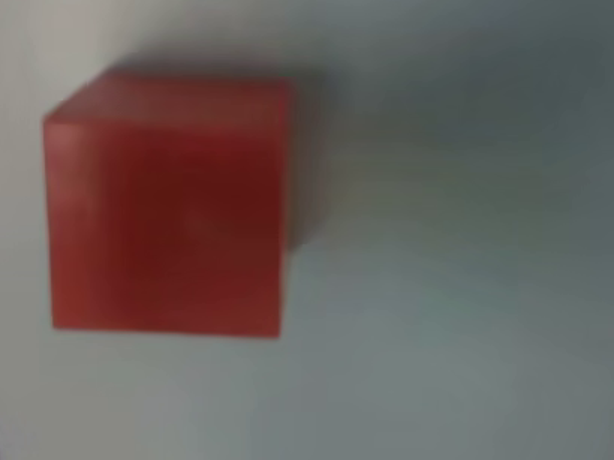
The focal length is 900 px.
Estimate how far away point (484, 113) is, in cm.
16.8
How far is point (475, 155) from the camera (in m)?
0.171
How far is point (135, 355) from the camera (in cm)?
18.5
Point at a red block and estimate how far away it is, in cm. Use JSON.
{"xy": [168, 167], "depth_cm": 14.2}
